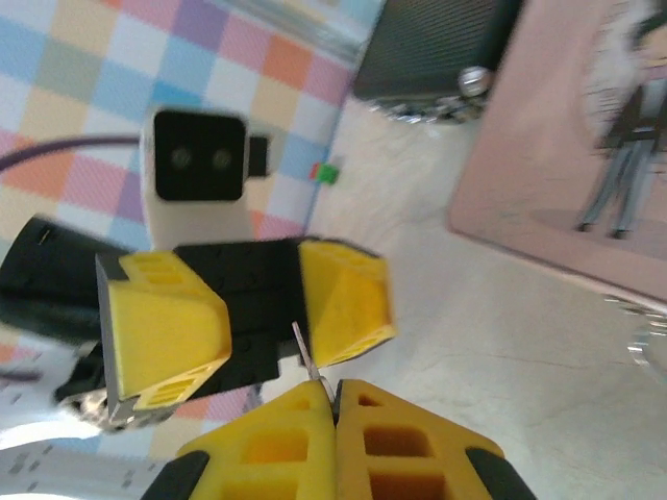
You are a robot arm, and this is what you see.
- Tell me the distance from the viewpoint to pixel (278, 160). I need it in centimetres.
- Roughly 83.4 centimetres.
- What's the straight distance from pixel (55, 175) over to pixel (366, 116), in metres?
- Close to 0.541 metres.
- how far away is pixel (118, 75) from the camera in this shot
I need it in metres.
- That's 0.721 metres.
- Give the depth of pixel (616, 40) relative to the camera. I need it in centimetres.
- 17.5 centimetres.
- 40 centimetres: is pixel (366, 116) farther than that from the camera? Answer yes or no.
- yes
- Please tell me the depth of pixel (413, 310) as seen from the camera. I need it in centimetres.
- 40.4 centimetres.
